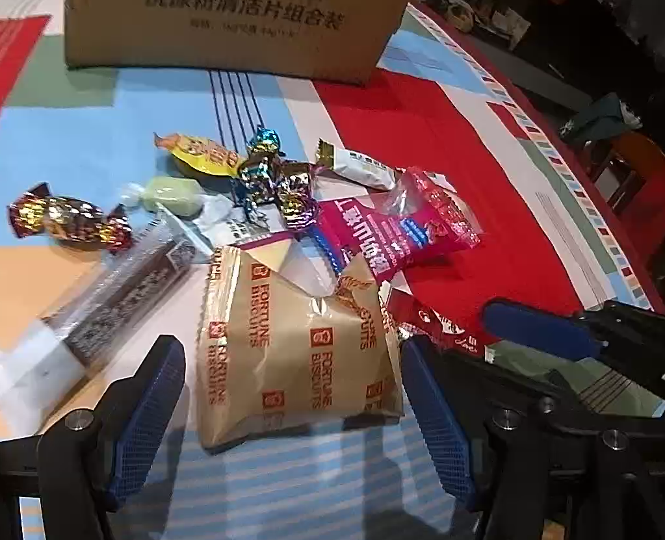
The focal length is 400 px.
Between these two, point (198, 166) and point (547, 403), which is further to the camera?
point (198, 166)

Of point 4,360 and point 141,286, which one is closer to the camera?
point 4,360

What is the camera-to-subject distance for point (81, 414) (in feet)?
0.230

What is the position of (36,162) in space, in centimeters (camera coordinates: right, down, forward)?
(-14.5, -5.1, 15.2)

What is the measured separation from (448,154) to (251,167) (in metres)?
0.173

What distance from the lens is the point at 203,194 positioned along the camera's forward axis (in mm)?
168

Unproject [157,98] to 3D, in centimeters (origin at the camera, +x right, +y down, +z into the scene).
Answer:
(-10.4, -10.3, 20.8)

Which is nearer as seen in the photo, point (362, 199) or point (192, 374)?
point (192, 374)

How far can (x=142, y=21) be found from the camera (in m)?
0.188

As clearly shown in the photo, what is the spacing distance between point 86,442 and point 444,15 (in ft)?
8.248

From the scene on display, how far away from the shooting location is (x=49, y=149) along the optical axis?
159mm

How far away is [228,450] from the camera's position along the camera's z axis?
126 millimetres

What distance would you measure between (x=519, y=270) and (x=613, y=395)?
0.116 metres

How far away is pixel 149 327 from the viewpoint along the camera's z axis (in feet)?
0.453

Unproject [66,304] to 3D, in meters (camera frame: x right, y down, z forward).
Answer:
(-0.090, 0.014, 0.115)

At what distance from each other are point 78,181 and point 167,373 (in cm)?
11.8

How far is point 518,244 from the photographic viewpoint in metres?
0.260

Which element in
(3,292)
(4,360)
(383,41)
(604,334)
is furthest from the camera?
(383,41)

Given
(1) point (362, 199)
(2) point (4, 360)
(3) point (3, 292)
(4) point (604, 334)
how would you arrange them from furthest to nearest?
(1) point (362, 199), (4) point (604, 334), (3) point (3, 292), (2) point (4, 360)

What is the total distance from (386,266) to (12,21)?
1.161 feet

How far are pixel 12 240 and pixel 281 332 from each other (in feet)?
0.401

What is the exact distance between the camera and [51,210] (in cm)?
12.7

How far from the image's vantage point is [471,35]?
79.40 inches
